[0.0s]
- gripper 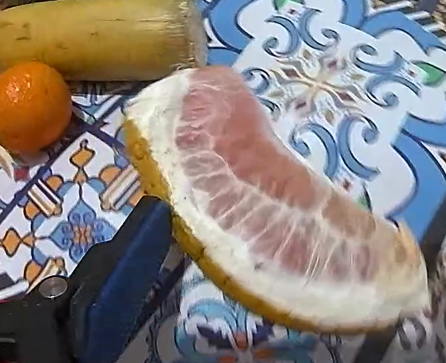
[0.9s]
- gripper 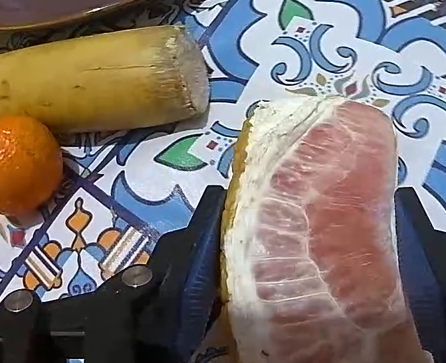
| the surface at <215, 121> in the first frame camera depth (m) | 0.134 |
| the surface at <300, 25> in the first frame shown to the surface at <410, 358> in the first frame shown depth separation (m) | 0.046 |
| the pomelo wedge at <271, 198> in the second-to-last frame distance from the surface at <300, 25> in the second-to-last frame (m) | 0.087 |
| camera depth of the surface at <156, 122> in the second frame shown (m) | 0.139 |
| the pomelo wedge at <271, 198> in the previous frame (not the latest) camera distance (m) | 0.124 |
